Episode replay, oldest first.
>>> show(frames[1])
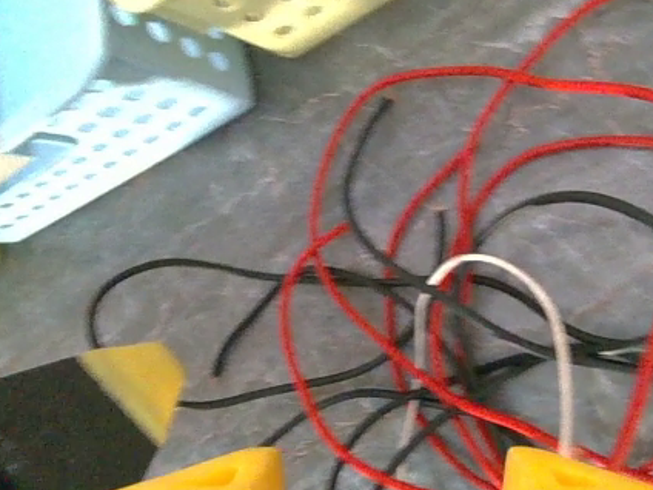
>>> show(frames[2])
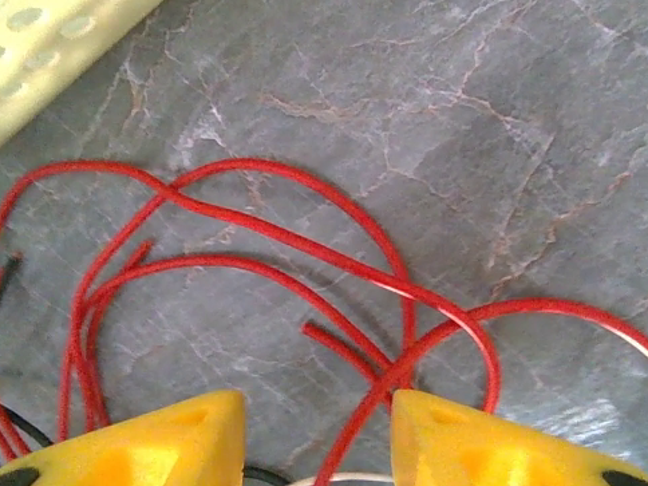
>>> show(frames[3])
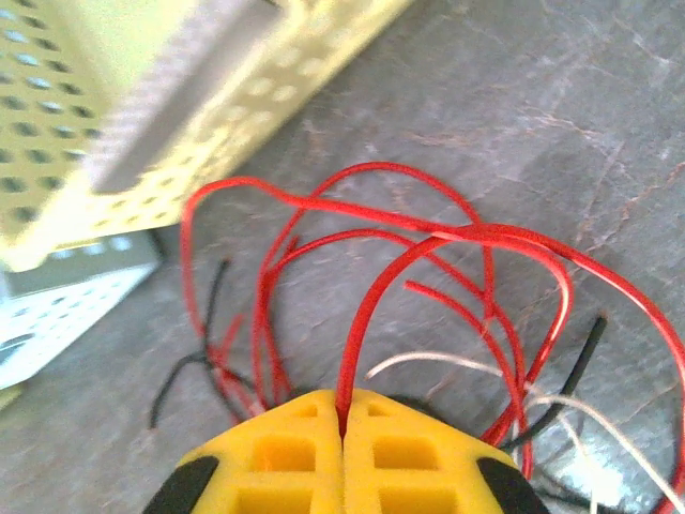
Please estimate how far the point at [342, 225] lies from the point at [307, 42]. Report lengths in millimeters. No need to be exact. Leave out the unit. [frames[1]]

76

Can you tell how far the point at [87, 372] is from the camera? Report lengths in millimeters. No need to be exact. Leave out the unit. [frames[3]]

290

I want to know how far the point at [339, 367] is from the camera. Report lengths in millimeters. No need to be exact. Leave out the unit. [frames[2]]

153

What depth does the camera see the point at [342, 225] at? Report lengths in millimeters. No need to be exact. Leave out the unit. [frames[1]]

237

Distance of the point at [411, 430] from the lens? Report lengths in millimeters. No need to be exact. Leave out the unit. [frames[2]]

78

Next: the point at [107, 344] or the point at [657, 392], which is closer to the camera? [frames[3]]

point at [657, 392]

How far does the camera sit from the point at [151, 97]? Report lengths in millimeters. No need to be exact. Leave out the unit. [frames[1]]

237

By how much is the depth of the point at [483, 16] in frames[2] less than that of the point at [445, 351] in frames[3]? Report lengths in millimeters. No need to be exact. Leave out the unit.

51

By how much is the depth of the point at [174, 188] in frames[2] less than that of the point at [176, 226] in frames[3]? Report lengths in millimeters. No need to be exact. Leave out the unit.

77

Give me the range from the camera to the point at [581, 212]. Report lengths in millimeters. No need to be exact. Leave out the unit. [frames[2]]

124

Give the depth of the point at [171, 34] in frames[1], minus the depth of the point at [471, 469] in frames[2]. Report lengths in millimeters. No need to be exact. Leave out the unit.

155

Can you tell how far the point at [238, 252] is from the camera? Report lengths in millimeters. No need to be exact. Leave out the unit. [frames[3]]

214

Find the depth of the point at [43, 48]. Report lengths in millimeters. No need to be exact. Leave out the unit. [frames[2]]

128

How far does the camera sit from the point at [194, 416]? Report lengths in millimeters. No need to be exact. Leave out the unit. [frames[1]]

282

